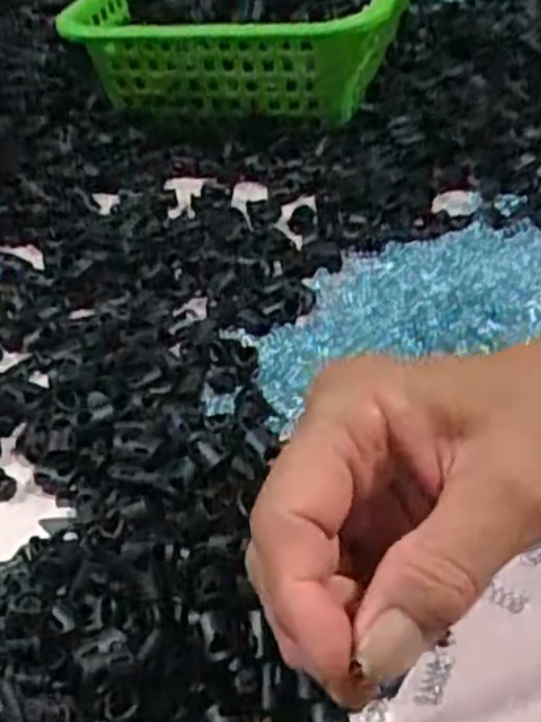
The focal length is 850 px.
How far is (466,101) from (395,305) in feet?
0.72

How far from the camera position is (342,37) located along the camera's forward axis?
0.55m

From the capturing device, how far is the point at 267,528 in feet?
0.71

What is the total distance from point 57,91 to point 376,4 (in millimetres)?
218

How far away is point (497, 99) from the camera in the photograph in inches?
22.72

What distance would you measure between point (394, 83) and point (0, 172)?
26.4 cm

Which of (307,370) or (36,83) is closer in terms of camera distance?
(307,370)

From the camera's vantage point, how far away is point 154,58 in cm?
58.0

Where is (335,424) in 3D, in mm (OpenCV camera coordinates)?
(17, 18, 225)

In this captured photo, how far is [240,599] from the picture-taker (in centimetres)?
27.9

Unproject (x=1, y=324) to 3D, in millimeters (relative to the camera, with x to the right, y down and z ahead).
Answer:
(-141, -17, 456)

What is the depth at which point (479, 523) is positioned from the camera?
212 millimetres

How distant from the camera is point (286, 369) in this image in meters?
0.39

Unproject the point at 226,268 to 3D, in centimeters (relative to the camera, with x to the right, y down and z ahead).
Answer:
(-2.4, -4.6, 47.3)

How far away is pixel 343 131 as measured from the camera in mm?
582

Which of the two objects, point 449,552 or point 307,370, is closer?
point 449,552

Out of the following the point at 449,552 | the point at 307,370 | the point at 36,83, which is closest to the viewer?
the point at 449,552

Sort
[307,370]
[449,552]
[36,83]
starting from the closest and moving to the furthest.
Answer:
1. [449,552]
2. [307,370]
3. [36,83]

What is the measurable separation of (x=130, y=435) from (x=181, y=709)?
0.12 meters

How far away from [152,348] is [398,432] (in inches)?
8.61

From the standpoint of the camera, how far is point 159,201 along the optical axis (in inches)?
21.94

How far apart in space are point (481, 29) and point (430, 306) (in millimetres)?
348

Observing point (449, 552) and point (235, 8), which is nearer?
point (449, 552)
